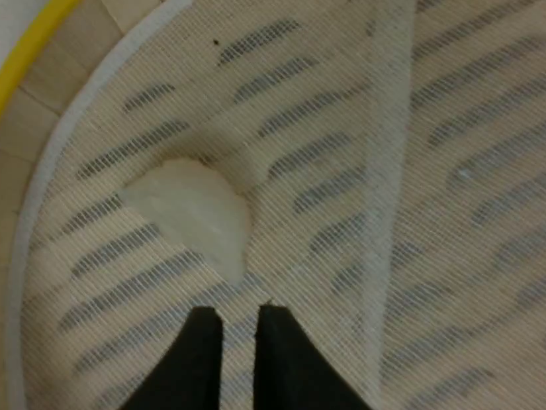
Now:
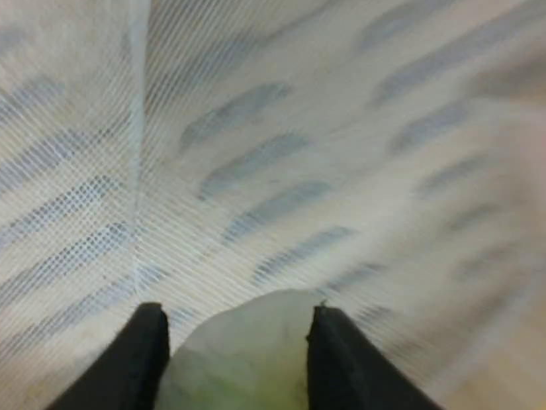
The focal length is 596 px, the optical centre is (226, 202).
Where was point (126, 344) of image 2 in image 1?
on the gripper
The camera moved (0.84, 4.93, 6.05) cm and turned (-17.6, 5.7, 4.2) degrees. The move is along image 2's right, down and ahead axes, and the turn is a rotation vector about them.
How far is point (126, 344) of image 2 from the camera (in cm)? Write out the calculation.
In image 1: it moves with the camera, so can't triangulate
Depth ≈ 9.6 cm
